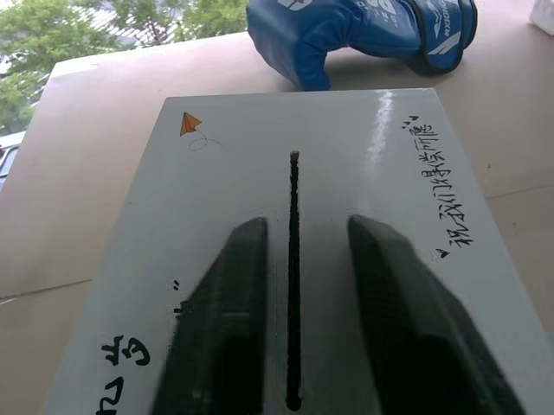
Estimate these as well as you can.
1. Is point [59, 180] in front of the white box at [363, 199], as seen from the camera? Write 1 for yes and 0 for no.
0
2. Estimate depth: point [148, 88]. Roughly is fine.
Looks like 41 cm.
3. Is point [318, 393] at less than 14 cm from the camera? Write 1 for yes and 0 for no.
1
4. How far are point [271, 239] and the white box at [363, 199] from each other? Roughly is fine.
My estimate is 4 cm.
